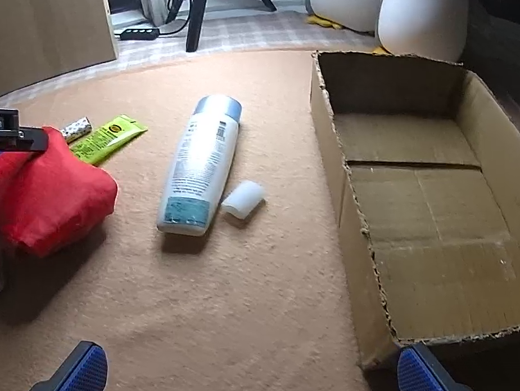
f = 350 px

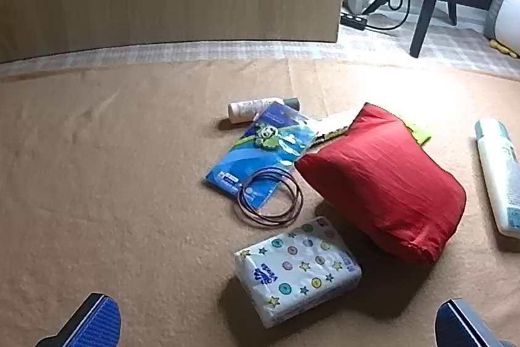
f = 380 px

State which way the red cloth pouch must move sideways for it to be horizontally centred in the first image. right
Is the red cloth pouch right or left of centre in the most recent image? right
